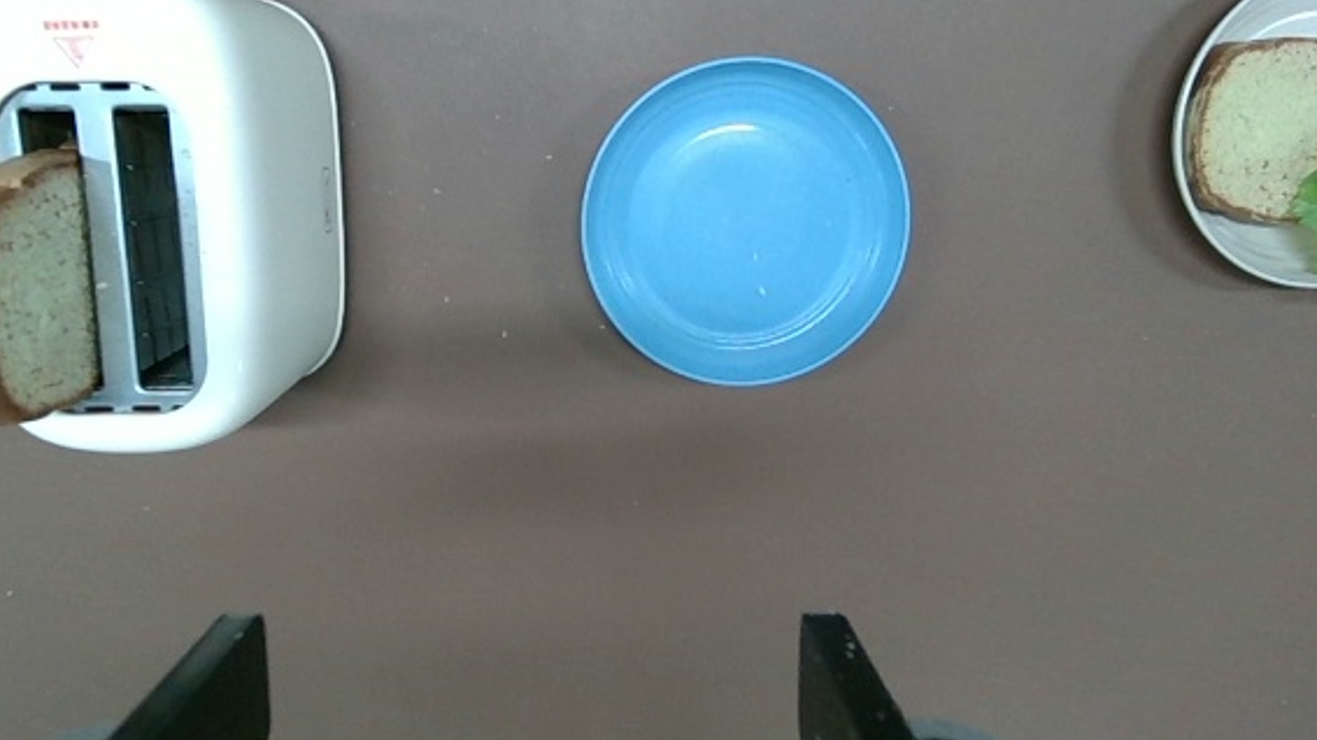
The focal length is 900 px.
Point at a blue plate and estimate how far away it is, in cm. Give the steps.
Location: (743, 210)
Endpoints: (582, 222), (908, 222)
Size in pixels = 908 - 582 = 326 px
True size ≈ 19.7 cm
Depth = focal length * true size / size in pixels = 900 * 19.7 / 326 = 54.4 cm
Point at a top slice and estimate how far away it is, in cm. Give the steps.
Location: (1262, 108)
Endpoints: (1259, 40), (1259, 219)
Size in pixels = 219 - 40 = 179 px
True size ≈ 10.7 cm
Depth = focal length * true size / size in pixels = 900 * 10.7 / 179 = 53.8 cm
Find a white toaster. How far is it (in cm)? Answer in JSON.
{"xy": [191, 94], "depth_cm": 39.0}
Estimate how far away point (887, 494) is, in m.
0.596
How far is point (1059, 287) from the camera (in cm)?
57.3
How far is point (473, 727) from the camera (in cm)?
62.2
